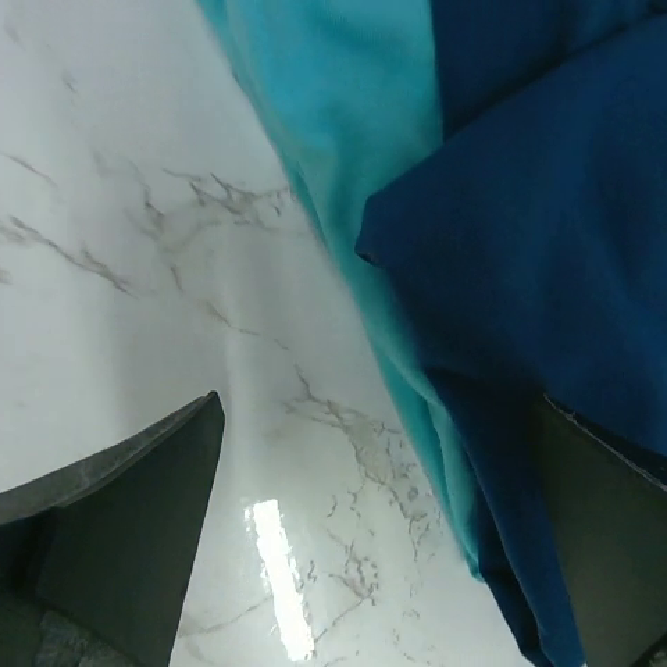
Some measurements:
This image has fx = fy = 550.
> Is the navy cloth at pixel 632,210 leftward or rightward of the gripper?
Right
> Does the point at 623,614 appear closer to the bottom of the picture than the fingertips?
Yes
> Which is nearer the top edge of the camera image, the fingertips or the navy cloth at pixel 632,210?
The navy cloth at pixel 632,210
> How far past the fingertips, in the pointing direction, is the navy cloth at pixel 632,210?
4.7 cm
